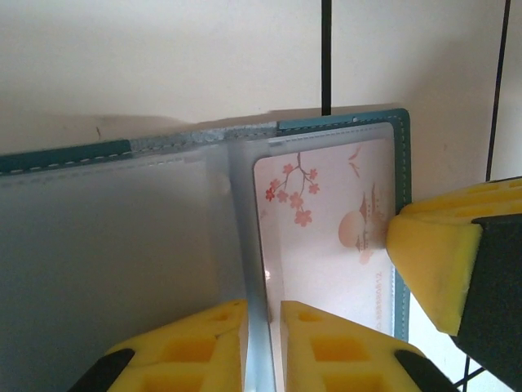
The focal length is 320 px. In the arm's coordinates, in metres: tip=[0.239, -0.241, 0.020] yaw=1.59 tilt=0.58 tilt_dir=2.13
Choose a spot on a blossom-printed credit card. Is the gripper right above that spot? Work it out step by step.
Blossom-printed credit card: pixel (325, 221)
Going straight down, the gripper lands at: (246, 298)
Gap right in the picture ≈ 0.031 m
Gap up in the picture ≈ 0.022 m
Picture right, in the arm's axes = (cos(yaw), sin(yaw)) = (cos(1.59), sin(1.59)) = (-0.019, 1.000)
Picture up, in the arm's axes = (-sin(yaw), cos(yaw)) = (-1.000, -0.019)
Move = gap right * picture right + gap up * picture up = 0.031 * (-0.019, 1.000) + 0.022 * (-1.000, -0.019) = (-0.023, 0.031) m
New position = tip + move = (0.239, -0.241) + (-0.023, 0.031) = (0.216, -0.210) m
Length of the move = sqrt((-0.023)^2 + 0.031^2) = 0.039 m
Lined up (within 0.02 m)? 0.039 >= 0.02, so no
